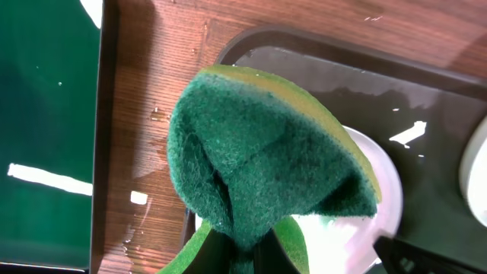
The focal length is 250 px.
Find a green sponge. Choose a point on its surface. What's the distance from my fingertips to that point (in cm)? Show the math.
Where the fingertips would meet: pixel (241, 225), depth ≈ 9.5 cm
Green sponge: pixel (268, 160), depth ≈ 6.7 cm
Ahead = object depth - fingertip depth = 6.7 - 9.5 = -2.8 cm
Right of the fingertips ≈ 0.8 cm
Down from the fingertips ≈ -2.7 cm
Total distance = √(ahead² + right² + down²) = √((-2.8)² + 0.8² + (-2.7)²) = 4.0 cm
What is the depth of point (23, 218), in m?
0.222
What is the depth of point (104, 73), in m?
0.177
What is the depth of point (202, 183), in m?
0.068
